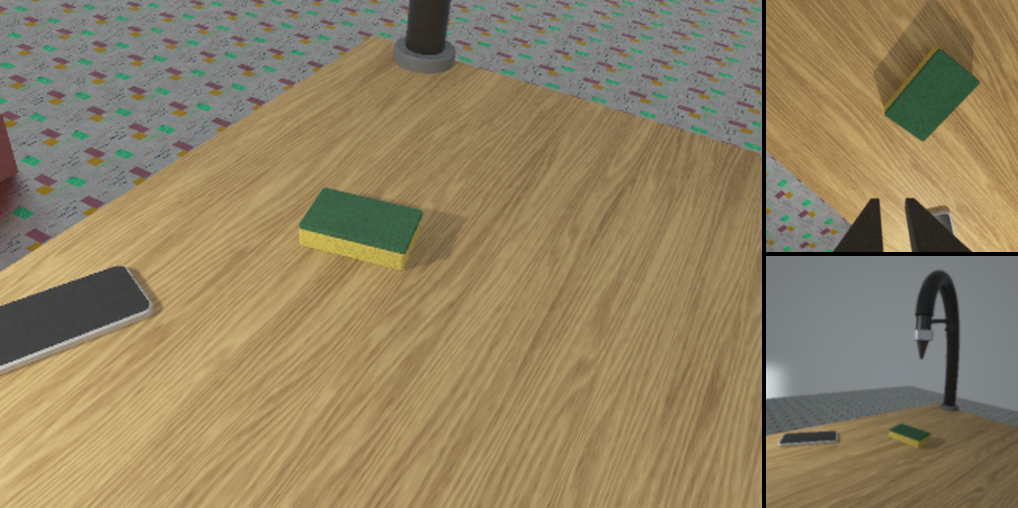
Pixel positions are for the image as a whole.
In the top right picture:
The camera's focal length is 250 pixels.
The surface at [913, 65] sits 33 cm from the camera.
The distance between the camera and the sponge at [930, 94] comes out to 32 cm.
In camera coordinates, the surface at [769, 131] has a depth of 35 cm.
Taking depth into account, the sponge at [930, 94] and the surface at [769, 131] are 23 cm apart.
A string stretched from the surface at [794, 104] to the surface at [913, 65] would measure 17 cm.
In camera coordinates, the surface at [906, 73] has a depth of 34 cm.
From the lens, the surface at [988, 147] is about 40 cm away.
